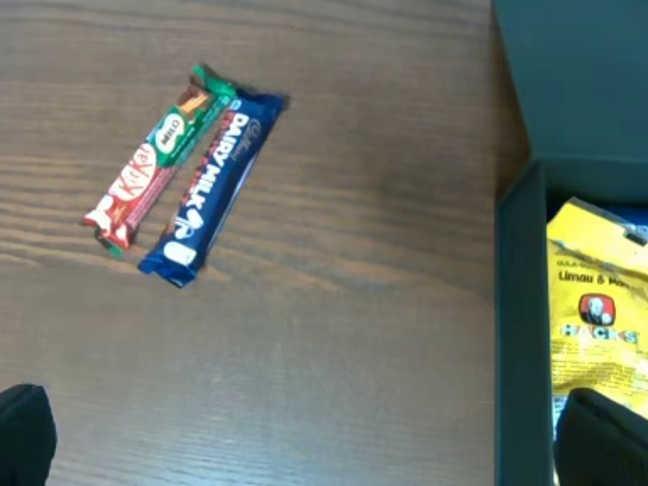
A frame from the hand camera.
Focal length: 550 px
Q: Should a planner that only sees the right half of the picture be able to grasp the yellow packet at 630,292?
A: yes
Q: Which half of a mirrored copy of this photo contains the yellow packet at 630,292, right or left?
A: left
